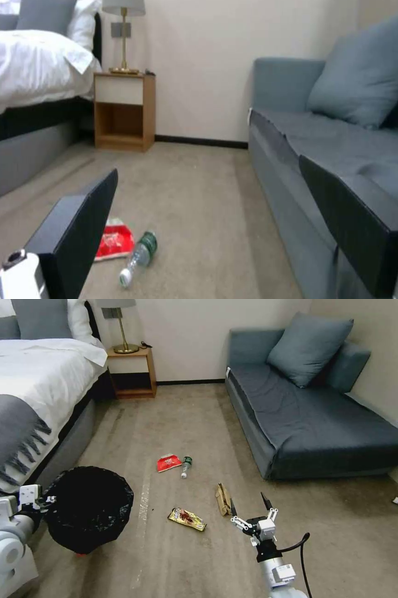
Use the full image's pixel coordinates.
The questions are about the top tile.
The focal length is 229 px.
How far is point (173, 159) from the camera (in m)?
1.638
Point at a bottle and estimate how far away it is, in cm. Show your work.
Pixel: (138, 256)
Opposite edges: (130, 255), (148, 265)
Size in pixels = √((148 − 130)² + (265 − 255)²) = 21 px
Actual size ≈ 6.2 cm
Depth = focal length × actual size / size in pixels = 229 × 6.2 / 21 = 67.6 cm
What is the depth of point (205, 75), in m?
1.928
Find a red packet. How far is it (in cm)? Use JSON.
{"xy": [114, 245], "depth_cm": 73.5}
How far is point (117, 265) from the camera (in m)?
0.700
